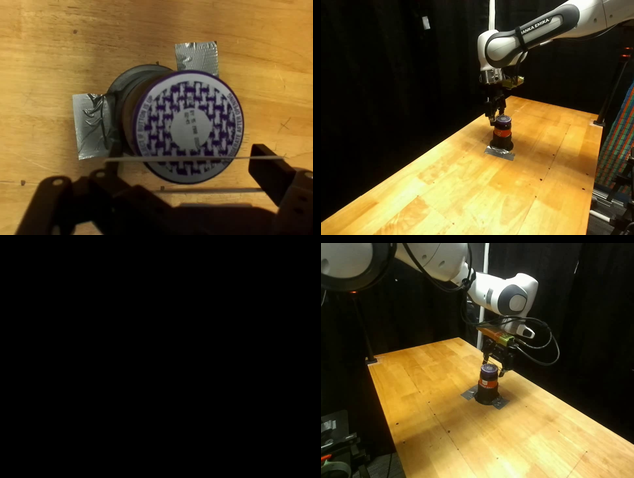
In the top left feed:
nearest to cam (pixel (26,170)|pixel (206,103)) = pixel (206,103)
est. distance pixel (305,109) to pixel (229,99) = 0.217 m
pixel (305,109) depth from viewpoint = 0.302 m
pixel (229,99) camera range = 0.135 m
